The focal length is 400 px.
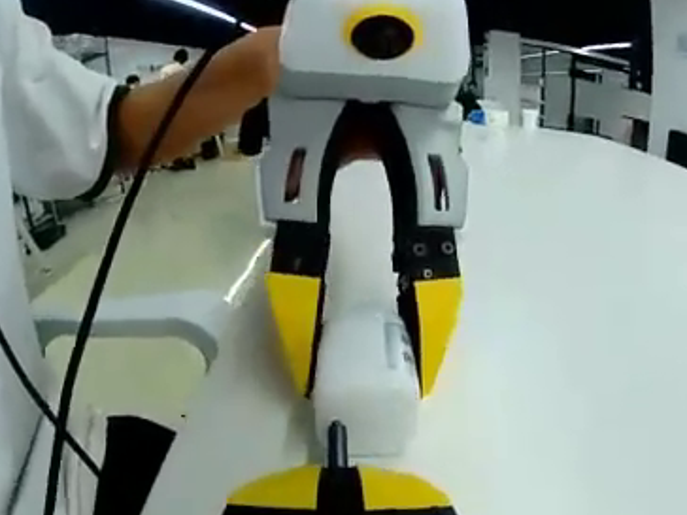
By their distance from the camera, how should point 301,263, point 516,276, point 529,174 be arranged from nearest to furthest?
1. point 301,263
2. point 516,276
3. point 529,174

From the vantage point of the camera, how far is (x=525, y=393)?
0.162 m

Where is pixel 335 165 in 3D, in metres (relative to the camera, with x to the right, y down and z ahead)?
(-0.004, -0.043, 0.180)

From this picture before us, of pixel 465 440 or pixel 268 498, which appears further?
pixel 465 440

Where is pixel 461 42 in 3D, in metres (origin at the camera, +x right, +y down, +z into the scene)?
(0.045, -0.083, 0.132)

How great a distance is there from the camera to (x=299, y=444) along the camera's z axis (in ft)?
0.468

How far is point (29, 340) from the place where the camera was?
0.234m

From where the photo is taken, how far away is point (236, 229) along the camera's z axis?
2.610m

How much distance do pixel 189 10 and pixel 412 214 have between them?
6023 mm

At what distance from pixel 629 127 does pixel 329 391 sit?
166.65 inches

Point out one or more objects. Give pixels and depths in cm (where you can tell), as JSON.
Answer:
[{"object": "adapter", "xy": [359, 315], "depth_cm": 16.1}, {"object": "black cord", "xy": [68, 380]}, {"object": "Type-C cable", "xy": [336, 442]}]

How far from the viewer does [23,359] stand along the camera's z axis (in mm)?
218

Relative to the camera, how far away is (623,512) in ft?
0.313

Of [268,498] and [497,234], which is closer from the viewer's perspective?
[268,498]

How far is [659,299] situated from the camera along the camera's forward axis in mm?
231

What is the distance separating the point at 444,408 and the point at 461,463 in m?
0.030

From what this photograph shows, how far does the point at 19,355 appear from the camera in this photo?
0.213 metres

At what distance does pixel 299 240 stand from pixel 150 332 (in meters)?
0.310
